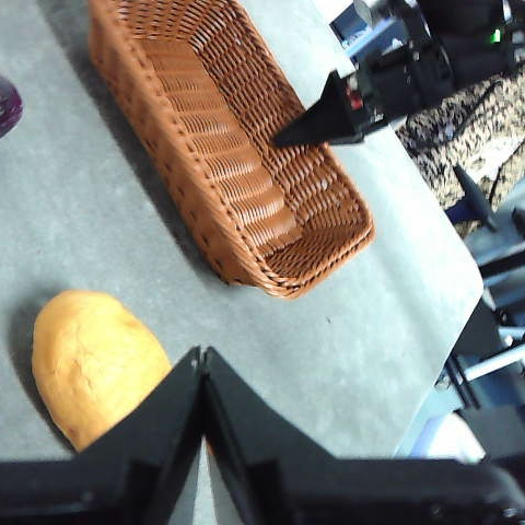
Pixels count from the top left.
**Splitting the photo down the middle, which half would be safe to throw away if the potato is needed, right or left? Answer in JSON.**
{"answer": "right"}

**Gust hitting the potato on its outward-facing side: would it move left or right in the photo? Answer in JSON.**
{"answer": "right"}

